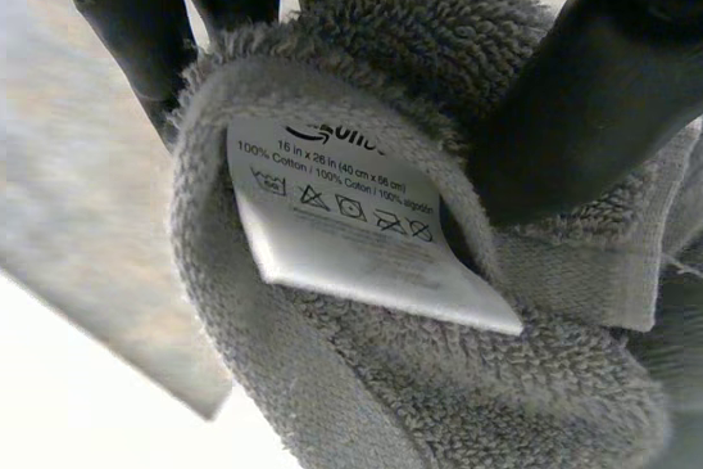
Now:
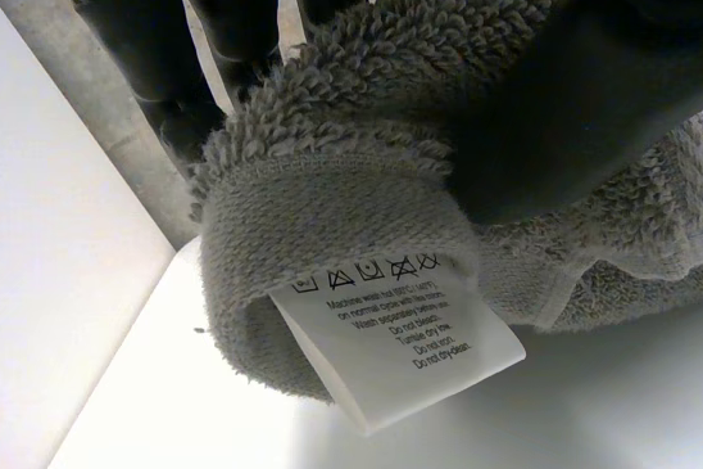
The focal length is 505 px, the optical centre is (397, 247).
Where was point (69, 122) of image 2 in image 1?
[87, 347]
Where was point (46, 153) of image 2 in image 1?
[74, 386]
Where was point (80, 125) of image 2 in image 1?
[96, 345]
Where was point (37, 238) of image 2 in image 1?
[85, 468]
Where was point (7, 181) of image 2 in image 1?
[47, 429]
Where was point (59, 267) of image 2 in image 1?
out of view
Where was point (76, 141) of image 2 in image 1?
[96, 362]
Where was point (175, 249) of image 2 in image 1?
[209, 421]
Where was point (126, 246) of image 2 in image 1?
[164, 439]
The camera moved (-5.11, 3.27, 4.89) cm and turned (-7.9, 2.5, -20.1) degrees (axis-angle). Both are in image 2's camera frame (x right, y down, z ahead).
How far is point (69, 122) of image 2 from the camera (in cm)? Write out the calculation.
In image 1: (87, 347)
Lens distortion: small
Corrected for the turn = (87, 347) rotated by (7.9, -2.5, 20.1) degrees = (53, 161)
Parallax in y = 161 − 122 = 39 px
Pixels from centre = 161 − 247 = -86 px
Depth = (focal length × move down − pixels from centre × move ahead) / parallax = (505 × 3.27 − (-86) × 4.89) / 39 = (1651.35 − (-420.54)) / 39 = 2071.89 / 39 = 53.1 cm
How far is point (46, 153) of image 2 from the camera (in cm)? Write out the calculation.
In image 1: (74, 386)
Lens distortion: small
Corrected for the turn = (74, 386) rotated by (7.9, -2.5, 20.1) degrees = (30, 194)
Parallax in y = 194 − 153 = 41 px
Pixels from centre = 194 − 247 = -53 px
Depth = (focal length × move down − pixels from centre × move ahead) / parallax = (505 × 3.27 − (-53) × 4.89) / 41 = (1651.35 − (-259.17)) / 41 = 1910.52 / 41 = 46.6 cm
